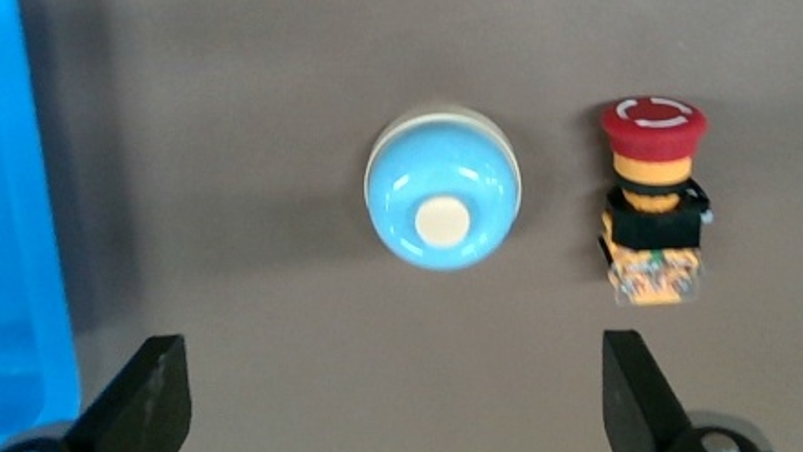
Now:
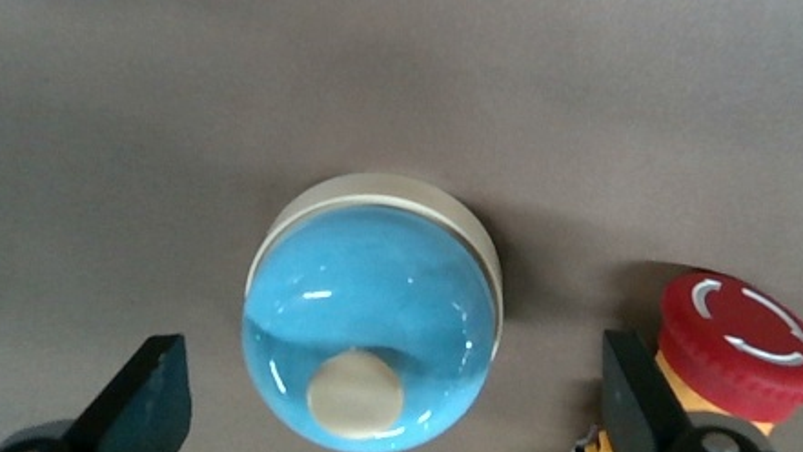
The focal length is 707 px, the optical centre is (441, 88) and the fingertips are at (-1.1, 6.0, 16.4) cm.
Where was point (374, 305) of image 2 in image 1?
[436, 173]
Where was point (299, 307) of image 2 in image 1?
[396, 188]
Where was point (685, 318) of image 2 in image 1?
[617, 124]
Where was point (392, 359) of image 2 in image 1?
[457, 198]
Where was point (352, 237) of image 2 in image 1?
[414, 142]
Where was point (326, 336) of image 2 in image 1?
[415, 197]
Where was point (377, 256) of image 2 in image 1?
[431, 146]
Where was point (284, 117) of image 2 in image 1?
[354, 94]
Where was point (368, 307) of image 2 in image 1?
[434, 174]
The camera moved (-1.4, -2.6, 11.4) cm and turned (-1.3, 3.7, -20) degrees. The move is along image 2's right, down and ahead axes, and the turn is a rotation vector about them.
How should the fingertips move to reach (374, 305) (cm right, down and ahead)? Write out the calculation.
In image 1: (436, 173)
Lens distortion: small
Without the rotation = (436, 173) rotated by (1.3, -3.7, 20) degrees = (365, 143)
Disparity in y = 143 − 305 = -162 px
Pixels from centre = 143 − 88 = 55 px
Depth = (focal length × move down − pixels from centre × move ahead) / disparity = (707 × (-2.6) − 55 × 11.4) / (-162) = (-1838.2 − 627) / (-162) = -2465.2 / (-162) = 15.2 cm
Right of the camera = (x − centre x) × depth / focal length = (374 − 441) × 15.2 / 707 = -1.4 cm
Down from the camera = (y − centre y) × depth / focal length = (305 − 88) × 15.2 / 707 = 4.7 cm
From the fingertips = (right, down, depth) − fingertips = (-1.4, 4.7, 15.2) − (-1.1, 6.0, 16.4) = (-0.3, -1.3, -1.2) cm
Between the fingers? maybe
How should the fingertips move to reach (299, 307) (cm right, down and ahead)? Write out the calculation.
In image 1: (396, 188)
Lens distortion: small
Without the rotation = (396, 188) rotated by (1.3, -3.7, 20) degrees = (322, 143)
Disparity in y = 143 − 307 = -164 px
Pixels from centre = 143 − 88 = 55 px
Depth = (focal length × move down − pixels from centre × move ahead) / disparity = (707 × (-2.6) − 55 × 11.4) / (-164) = (-1838.2 − 627) / (-164) = -2465.2 / (-164) = 15.0 cm
Right of the camera = (x − centre x) × depth / focal length = (299 − 441) × 15.0 / 707 = -3.0 cm
Down from the camera = (y − centre y) × depth / focal length = (307 − 88) × 15.0 / 707 = 4.6 cm
From the fingertips = (right, down, depth) − fingertips = (-3.0, 4.6, 15.0) − (-1.1, 6.0, 16.4) = (-1.9, -1.4, -1.4) cm
Between the fingers? maybe
